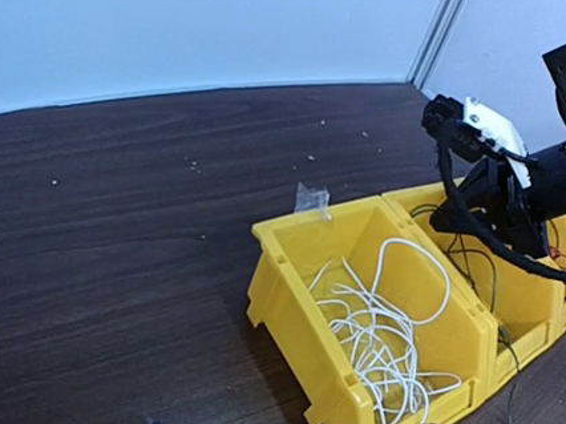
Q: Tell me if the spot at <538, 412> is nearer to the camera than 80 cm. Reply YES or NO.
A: YES
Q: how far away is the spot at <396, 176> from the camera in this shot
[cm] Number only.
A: 53.2
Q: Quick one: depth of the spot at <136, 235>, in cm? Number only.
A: 36.8
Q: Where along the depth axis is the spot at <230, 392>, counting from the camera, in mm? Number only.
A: 289
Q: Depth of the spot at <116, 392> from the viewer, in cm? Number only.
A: 26.7
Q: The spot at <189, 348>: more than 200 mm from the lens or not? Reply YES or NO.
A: YES
